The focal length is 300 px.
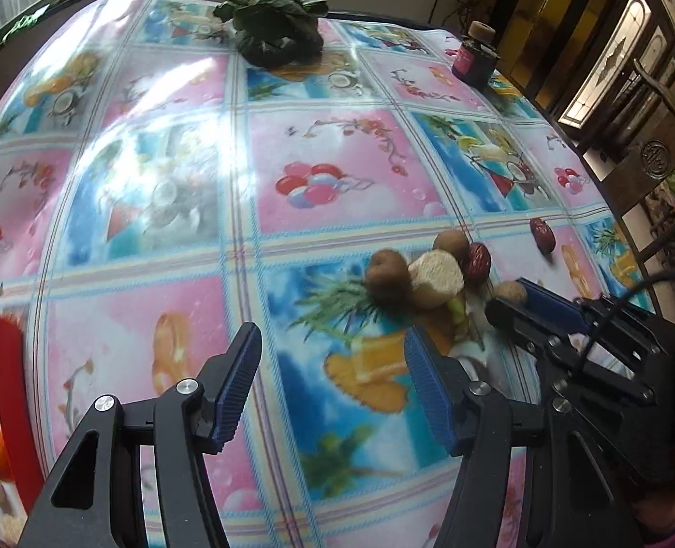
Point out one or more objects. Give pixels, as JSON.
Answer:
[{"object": "wooden chair", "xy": [650, 156]}, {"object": "red tray", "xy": [7, 364]}]

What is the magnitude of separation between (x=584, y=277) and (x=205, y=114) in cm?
36.6

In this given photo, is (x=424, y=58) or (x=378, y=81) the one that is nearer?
(x=378, y=81)

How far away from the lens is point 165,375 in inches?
5.00

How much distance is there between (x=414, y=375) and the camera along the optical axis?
10.5 cm

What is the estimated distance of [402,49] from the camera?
343mm

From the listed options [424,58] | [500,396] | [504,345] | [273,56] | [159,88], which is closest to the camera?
[500,396]

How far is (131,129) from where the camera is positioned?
19.4 centimetres

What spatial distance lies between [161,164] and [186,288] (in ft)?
0.35

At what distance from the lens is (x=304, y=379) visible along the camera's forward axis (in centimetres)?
14.0

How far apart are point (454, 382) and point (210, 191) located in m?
0.18

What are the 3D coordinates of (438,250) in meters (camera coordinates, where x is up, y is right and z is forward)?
(0.013, 0.055, 0.155)

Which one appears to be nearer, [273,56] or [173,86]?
[173,86]

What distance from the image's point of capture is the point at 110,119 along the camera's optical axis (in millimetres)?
194

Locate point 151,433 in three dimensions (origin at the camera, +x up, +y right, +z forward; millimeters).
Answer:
(-45, -51, 62)

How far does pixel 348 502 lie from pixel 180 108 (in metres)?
0.32

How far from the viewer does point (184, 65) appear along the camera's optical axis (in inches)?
9.56

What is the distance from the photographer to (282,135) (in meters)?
0.21
